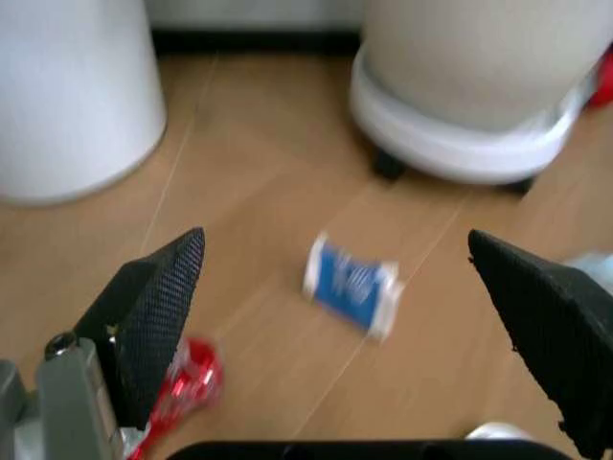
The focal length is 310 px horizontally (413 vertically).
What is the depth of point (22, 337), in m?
0.395
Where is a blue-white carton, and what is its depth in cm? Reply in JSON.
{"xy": [351, 286], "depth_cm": 39.5}
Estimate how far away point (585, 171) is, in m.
0.611
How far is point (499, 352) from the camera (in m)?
0.393
